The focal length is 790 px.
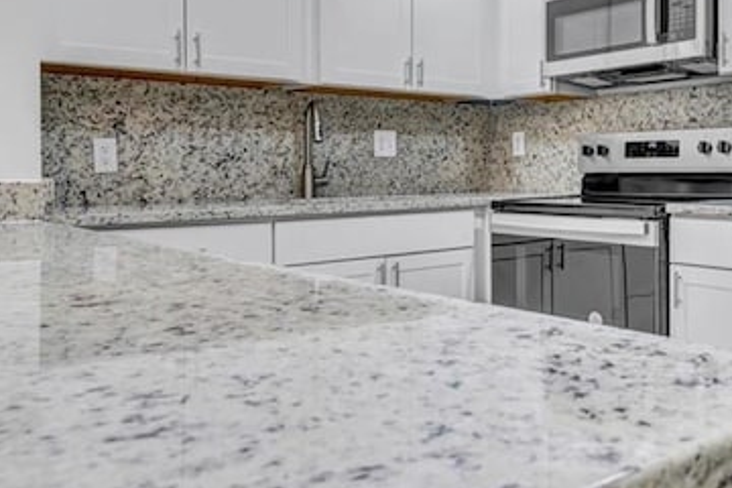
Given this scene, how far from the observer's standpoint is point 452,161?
402 centimetres

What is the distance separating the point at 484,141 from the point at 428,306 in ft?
11.5

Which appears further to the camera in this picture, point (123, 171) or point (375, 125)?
point (375, 125)

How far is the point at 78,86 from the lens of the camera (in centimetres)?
299

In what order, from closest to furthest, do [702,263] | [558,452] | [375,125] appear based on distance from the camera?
[558,452] → [702,263] → [375,125]

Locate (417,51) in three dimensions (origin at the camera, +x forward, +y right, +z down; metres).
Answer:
(3.42, 0.23, -0.84)

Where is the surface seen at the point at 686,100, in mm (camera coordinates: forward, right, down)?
(3167, 1336, -597)

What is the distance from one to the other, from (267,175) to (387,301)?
8.88 ft

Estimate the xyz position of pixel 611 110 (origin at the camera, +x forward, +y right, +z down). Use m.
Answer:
(3.48, 1.11, -0.60)

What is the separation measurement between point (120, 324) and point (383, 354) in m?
0.25

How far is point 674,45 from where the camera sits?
9.10 feet

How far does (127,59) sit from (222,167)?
688 millimetres

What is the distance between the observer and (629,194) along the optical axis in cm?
327

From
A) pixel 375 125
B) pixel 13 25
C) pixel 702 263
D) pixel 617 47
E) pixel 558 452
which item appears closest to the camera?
pixel 558 452

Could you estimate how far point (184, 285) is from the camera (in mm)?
901

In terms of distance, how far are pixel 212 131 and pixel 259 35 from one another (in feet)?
1.62

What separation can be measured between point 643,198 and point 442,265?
86 cm

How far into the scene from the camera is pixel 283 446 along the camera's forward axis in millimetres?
379

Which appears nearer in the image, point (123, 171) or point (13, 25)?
point (13, 25)

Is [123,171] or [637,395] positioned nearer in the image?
[637,395]

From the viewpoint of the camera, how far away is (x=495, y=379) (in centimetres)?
49

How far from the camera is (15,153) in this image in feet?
6.72

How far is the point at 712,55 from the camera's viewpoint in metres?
2.73
